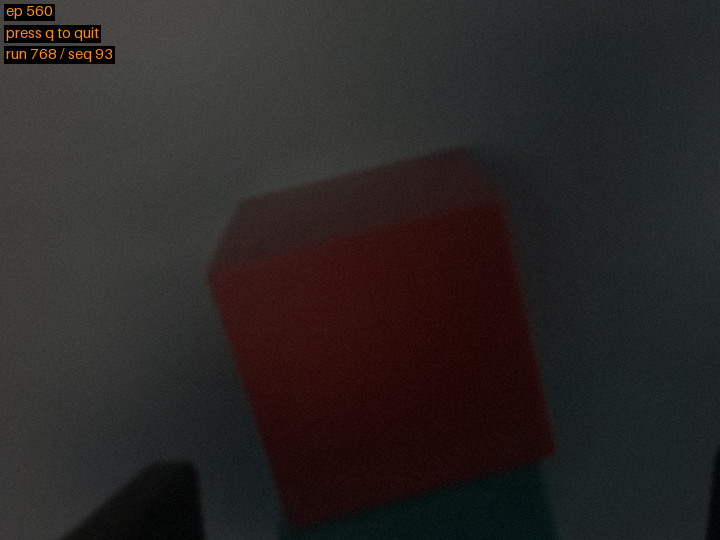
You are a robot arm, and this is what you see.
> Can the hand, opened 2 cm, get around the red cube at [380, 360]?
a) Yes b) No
b
